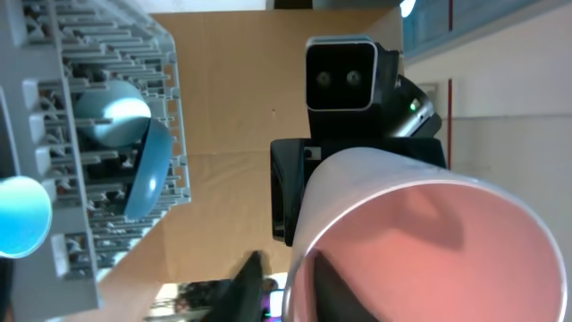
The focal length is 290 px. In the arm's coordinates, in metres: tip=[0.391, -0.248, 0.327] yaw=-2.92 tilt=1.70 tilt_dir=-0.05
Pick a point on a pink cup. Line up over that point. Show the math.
Pink cup: pixel (438, 246)
Going straight down, the gripper lands at: (285, 264)
Gap right in the picture ≈ -0.010 m, after correcting for the viewing angle (in raw pixels, the point is right of the landing spot)
Gap up in the picture ≈ 0.020 m
Picture right, in the arm's axes = (cos(yaw), sin(yaw)) = (cos(-2.92), sin(-2.92)) = (-0.976, -0.220)
Picture up, in the arm's axes = (-sin(yaw), cos(yaw)) = (0.220, -0.976)
Move = gap right * picture right + gap up * picture up = -0.010 * (-0.976, -0.220) + 0.020 * (0.220, -0.976) = (0.014, -0.017) m
Goal = tip + move = (0.391, -0.248) + (0.014, -0.017) = (0.405, -0.265) m
Distance to move = sqrt(0.014^2 + (-0.017)^2) = 0.022 m
Already lined up (within 0.02 m)? 0.022 >= 0.02, so no
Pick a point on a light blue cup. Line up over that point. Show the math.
Light blue cup: pixel (24, 198)
Going straight down, the gripper lands at: (285, 264)
Gap right in the picture ≈ -0.187 m
Gap up in the picture ≈ 0.146 m
Picture right, in the arm's axes = (cos(yaw), sin(yaw)) = (cos(-2.92), sin(-2.92)) = (-0.976, -0.220)
Picture up, in the arm's axes = (-sin(yaw), cos(yaw)) = (0.220, -0.976)
Move = gap right * picture right + gap up * picture up = -0.187 * (-0.976, -0.220) + 0.146 * (0.220, -0.976) = (0.215, -0.101) m
Goal = tip + move = (0.391, -0.248) + (0.215, -0.101) = (0.606, -0.349) m
Distance to move = sqrt(0.215^2 + (-0.101)^2) = 0.238 m
Already lined up (within 0.02 m)? 0.238 >= 0.02, so no
